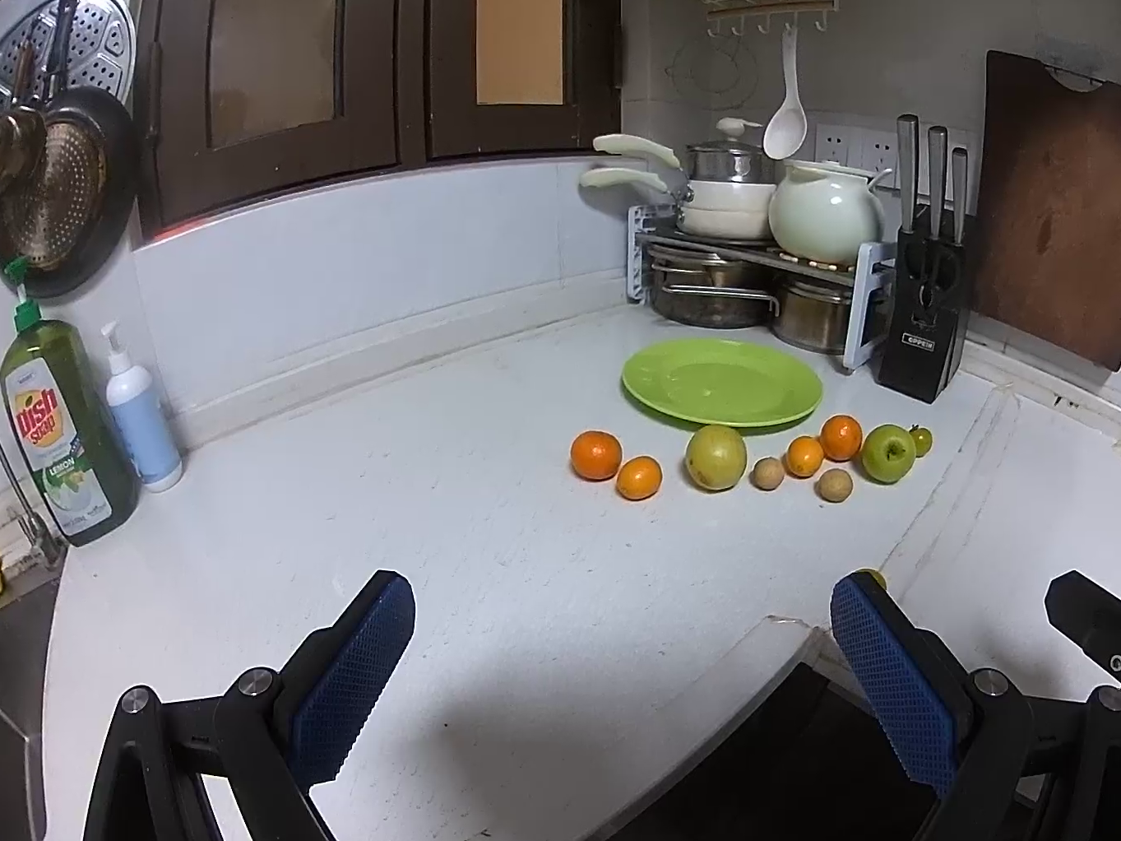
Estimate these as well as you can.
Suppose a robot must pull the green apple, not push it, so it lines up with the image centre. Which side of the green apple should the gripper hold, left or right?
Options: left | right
left
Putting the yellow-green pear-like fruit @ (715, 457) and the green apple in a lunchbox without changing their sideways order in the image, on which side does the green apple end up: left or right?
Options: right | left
right
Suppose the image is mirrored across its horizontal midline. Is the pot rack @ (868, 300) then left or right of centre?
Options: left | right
right
